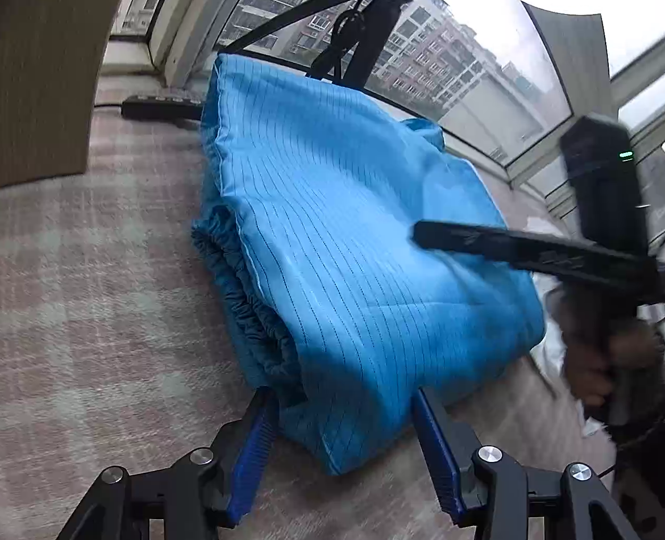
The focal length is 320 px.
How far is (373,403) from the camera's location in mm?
105

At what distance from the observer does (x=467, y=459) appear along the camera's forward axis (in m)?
0.069

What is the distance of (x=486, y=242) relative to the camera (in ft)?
0.526

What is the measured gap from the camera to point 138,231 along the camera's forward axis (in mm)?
167

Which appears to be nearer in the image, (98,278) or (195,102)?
(98,278)

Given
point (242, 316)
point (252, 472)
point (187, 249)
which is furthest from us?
point (187, 249)

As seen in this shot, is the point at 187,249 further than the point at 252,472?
Yes

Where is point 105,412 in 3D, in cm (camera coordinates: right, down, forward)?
(-10.6, 6.1, 10.8)

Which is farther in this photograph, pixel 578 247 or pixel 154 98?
pixel 154 98

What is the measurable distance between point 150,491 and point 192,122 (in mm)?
269

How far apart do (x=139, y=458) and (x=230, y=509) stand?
0.281 feet

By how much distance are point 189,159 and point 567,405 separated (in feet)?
1.851

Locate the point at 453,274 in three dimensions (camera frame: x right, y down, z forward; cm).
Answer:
(6.5, 0.2, 16.4)

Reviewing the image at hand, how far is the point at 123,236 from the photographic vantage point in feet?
0.523

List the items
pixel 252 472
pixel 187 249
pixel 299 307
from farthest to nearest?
1. pixel 187 249
2. pixel 299 307
3. pixel 252 472

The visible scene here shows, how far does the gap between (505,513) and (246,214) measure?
0.121 m

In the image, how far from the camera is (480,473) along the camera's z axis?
0.063 m

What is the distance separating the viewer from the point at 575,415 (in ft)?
1.187

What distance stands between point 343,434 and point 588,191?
20.2 cm

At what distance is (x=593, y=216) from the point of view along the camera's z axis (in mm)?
152

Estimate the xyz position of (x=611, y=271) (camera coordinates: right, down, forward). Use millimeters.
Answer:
(150, -5, 124)

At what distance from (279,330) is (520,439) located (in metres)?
0.289

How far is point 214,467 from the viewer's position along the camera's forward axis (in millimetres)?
66
